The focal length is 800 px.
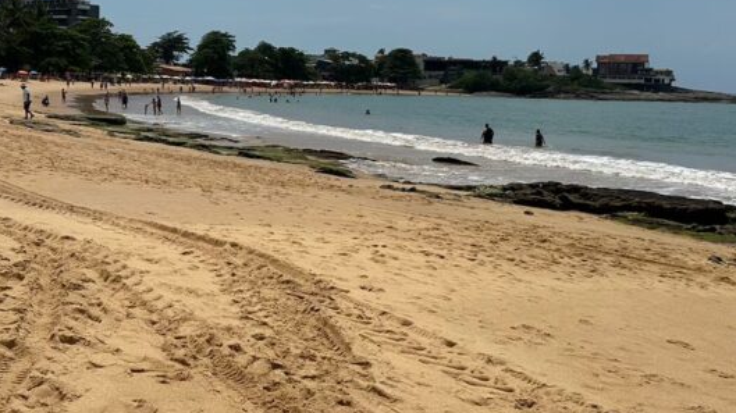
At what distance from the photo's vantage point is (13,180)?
43.8ft

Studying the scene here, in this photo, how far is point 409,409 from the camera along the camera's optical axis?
4.82 meters

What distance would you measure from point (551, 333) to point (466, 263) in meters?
2.59

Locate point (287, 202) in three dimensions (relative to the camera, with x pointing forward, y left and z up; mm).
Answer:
(13925, 1418, 81)

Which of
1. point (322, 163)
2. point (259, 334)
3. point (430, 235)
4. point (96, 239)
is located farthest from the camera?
point (322, 163)

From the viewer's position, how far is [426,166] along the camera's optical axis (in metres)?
24.3

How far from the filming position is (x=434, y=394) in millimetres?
5162

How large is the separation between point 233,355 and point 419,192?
12.3 m

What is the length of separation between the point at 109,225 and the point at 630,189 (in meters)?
14.7

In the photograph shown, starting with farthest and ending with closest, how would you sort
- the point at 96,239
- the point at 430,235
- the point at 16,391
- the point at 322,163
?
1. the point at 322,163
2. the point at 430,235
3. the point at 96,239
4. the point at 16,391

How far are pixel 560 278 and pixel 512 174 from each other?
1427 centimetres

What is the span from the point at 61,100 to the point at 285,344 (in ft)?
162

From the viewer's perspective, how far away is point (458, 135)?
4327cm

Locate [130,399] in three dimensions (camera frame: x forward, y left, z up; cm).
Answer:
(440, 130, -105)

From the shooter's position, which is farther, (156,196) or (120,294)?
(156,196)

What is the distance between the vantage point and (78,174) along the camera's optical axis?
1508cm

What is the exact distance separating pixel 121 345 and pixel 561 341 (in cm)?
358

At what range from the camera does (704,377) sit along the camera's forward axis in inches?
250

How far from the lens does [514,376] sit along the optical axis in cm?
574

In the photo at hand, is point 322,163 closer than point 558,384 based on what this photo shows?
No

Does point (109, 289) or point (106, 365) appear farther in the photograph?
point (109, 289)

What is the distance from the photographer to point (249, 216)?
11.8 m

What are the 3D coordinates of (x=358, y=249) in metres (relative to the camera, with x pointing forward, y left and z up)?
(9.64, 0.13, -0.50)
